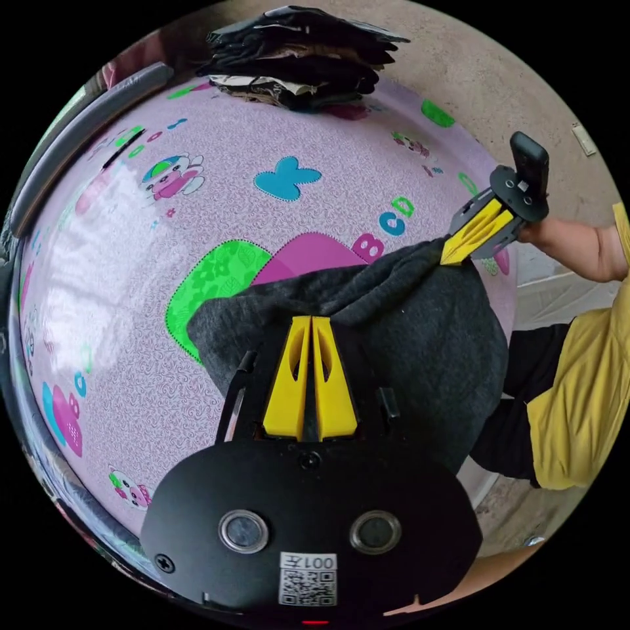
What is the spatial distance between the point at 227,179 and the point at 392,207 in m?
0.25

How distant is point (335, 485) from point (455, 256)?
23.9 centimetres

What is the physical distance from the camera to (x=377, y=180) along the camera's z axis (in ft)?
0.80

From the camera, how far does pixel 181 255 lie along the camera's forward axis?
174 millimetres

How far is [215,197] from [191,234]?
0.06 m

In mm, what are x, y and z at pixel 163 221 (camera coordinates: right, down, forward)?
(-205, -133, 172)

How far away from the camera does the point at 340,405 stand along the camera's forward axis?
7.1cm

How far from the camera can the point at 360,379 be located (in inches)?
3.21

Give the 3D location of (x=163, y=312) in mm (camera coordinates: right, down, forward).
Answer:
(-173, -11, 165)

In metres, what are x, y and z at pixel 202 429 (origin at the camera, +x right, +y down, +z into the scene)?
(-0.127, 0.119, 0.160)

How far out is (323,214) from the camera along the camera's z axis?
21.3 cm

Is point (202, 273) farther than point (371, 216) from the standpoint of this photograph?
No

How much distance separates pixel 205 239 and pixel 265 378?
191 millimetres

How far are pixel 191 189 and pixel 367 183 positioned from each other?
0.26 m

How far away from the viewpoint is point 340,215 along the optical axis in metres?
0.22

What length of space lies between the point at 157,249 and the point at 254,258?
0.14 meters

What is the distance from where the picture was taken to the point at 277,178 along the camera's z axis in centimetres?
20.8

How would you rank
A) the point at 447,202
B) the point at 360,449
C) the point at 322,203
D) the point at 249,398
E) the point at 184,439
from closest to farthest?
the point at 360,449
the point at 249,398
the point at 184,439
the point at 322,203
the point at 447,202

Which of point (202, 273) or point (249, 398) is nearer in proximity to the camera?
point (249, 398)

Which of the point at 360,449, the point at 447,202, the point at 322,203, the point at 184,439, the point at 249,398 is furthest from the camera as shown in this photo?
the point at 447,202

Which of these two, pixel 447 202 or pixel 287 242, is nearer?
pixel 287 242

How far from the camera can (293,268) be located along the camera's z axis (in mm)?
195

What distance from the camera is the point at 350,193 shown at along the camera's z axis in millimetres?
227
